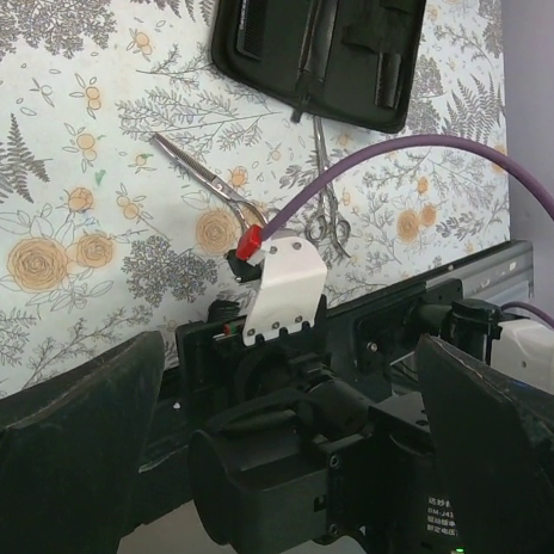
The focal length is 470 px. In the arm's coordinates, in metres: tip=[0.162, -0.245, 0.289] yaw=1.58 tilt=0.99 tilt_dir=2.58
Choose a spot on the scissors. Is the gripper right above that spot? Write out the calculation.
Scissors: at (211, 182)
Spot straight below the gripper: (73, 284)
Error right in the picture: about 0.116 m
Error up in the picture: about 0.085 m
Picture right, in the arm's axes = (cos(yaw), sin(yaw)) = (cos(1.58), sin(1.58)) = (-0.009, 1.000)
Picture up, in the arm's axes = (-sin(yaw), cos(yaw)) = (-1.000, -0.009)
Move = error right * picture right + error up * picture up = 0.116 * (-0.009, 1.000) + 0.085 * (-1.000, -0.009) = (-0.086, 0.115) m
Target = tip + move = (0.162, -0.245) + (-0.086, 0.115) = (0.076, -0.130) m
Distance to move = sqrt((-0.086)^2 + 0.115^2) = 0.144 m
Lined up (within 0.02 m)? 0.144 >= 0.02, so no
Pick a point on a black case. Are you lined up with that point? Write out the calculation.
Black case: at (336, 57)
Spot straight below the gripper: (73, 284)
Error right in the picture: about 0.243 m
Error up in the picture: about 0.216 m
Picture right, in the arm's axes = (cos(yaw), sin(yaw)) = (cos(1.58), sin(1.58)) = (-0.009, 1.000)
Picture up, in the arm's axes = (-sin(yaw), cos(yaw)) = (-1.000, -0.009)
Move = error right * picture right + error up * picture up = 0.243 * (-0.009, 1.000) + 0.216 * (-1.000, -0.009) = (-0.218, 0.241) m
Target = tip + move = (0.162, -0.245) + (-0.218, 0.241) = (-0.056, -0.004) m
Distance to move = sqrt((-0.218)^2 + 0.241^2) = 0.325 m
Lined up (within 0.02 m)? 0.325 >= 0.02, so no
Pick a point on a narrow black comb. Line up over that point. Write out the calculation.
Narrow black comb: at (251, 28)
Spot straight below the gripper: (73, 284)
Error right in the picture: about 0.147 m
Error up in the picture: about 0.220 m
Picture right, in the arm's axes = (cos(yaw), sin(yaw)) = (cos(1.58), sin(1.58)) = (-0.009, 1.000)
Picture up, in the arm's axes = (-sin(yaw), cos(yaw)) = (-1.000, -0.009)
Move = error right * picture right + error up * picture up = 0.147 * (-0.009, 1.000) + 0.220 * (-1.000, -0.009) = (-0.221, 0.145) m
Target = tip + move = (0.162, -0.245) + (-0.221, 0.145) = (-0.059, -0.100) m
Distance to move = sqrt((-0.221)^2 + 0.145^2) = 0.264 m
Lined up before the move (within 0.02 m)? 0.264 >= 0.02, so no
